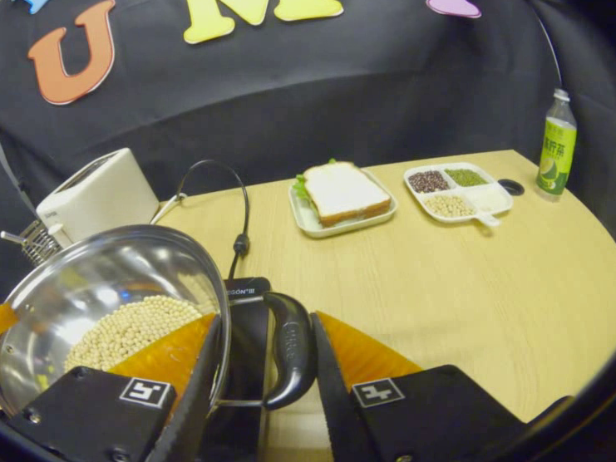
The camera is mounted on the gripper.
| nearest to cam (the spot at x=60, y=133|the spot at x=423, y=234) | the spot at x=423, y=234 |
